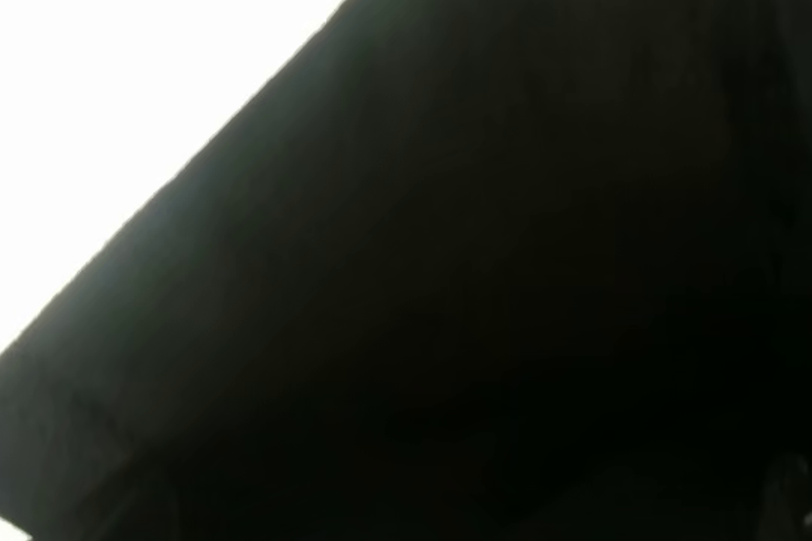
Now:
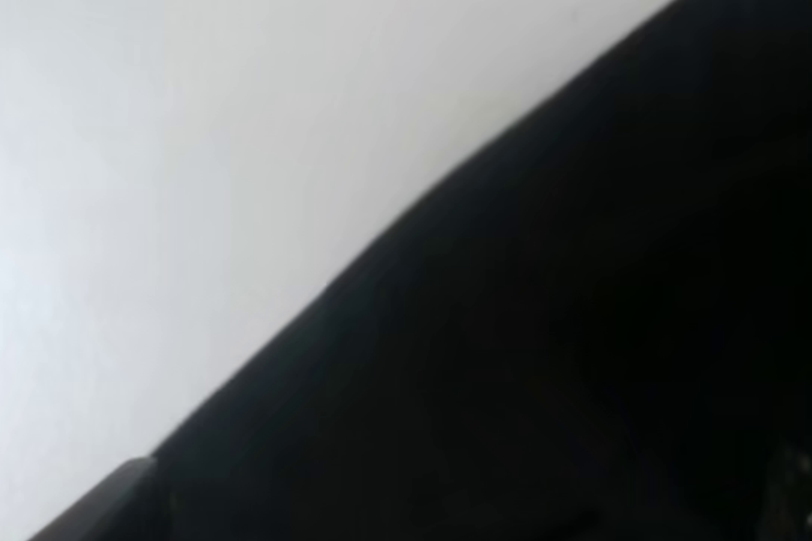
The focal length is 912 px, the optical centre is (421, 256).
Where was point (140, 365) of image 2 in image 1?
[108, 148]
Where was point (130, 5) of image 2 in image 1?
out of view
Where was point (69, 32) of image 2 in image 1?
out of view
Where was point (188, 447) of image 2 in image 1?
[183, 274]
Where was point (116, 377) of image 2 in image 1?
[73, 166]
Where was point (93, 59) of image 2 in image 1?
out of view
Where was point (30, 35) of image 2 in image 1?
out of view
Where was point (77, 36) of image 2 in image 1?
out of view
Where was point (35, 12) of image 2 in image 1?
out of view
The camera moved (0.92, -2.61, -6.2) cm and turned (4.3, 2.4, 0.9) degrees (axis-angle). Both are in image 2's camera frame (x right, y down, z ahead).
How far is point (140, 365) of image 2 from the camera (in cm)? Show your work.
Match in image 1: (108, 148)
Lens distortion: small
Without the rotation = (108, 148) rotated by (-4.3, -2.4, -0.9) degrees = (65, 221)
Shift in y = 221 − 365 = -144 px
Pixels from centre = 221 − 256 = -35 px
Depth = (focal length × move down − pixels from centre × move ahead) ÷ shift = (912 × (-2.61) − (-35) × (-6.2)) ÷ (-144) = (-2380.32 − 217) ÷ (-144) = -2597.32 ÷ (-144) = 18.0 cm
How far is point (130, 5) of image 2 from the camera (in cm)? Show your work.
Match in image 1: out of view, so can't triangulate
Depth ≈ 16.2 cm
